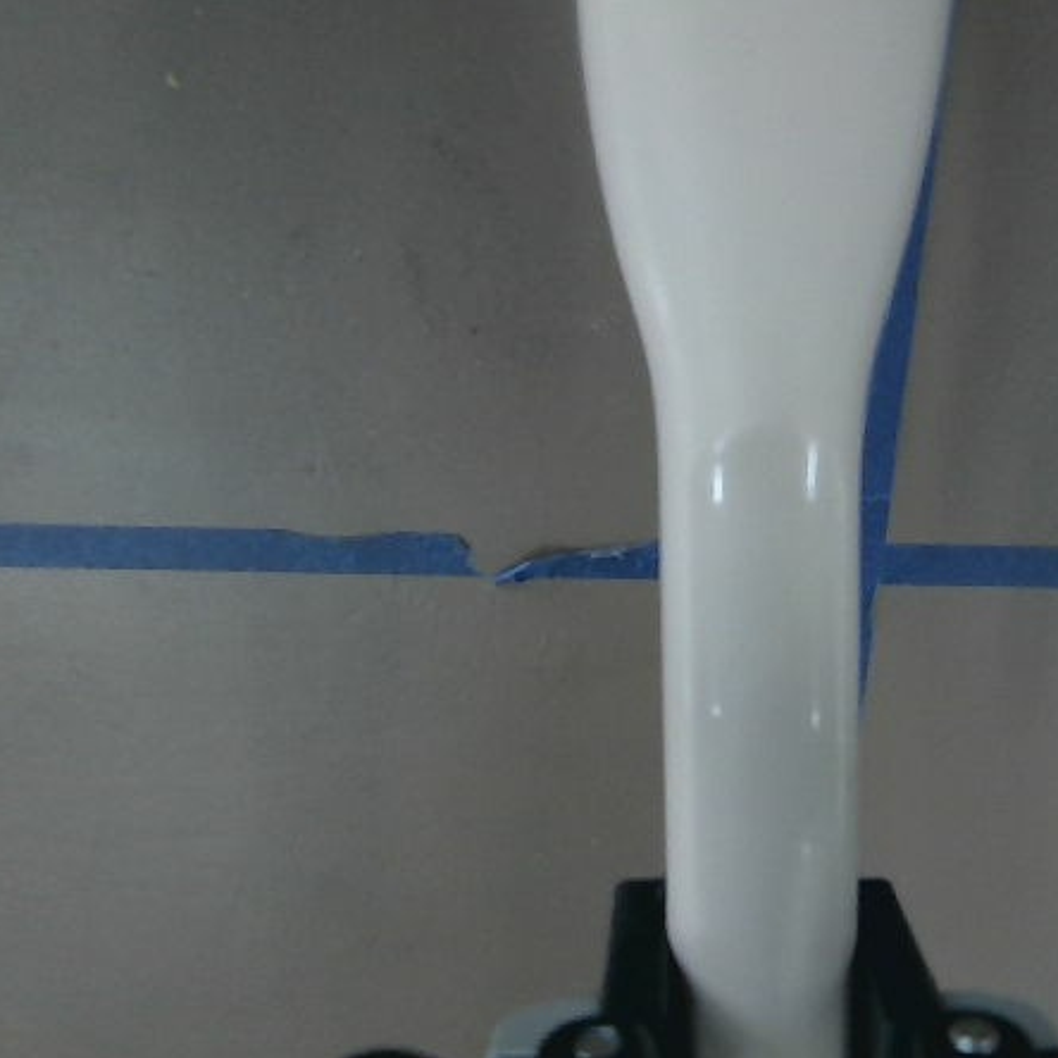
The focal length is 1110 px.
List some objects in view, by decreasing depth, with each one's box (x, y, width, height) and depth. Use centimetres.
- blue tape: [496, 541, 164, 45], 23.8 cm
- blue tape: [860, 126, 79, 553], 22.0 cm

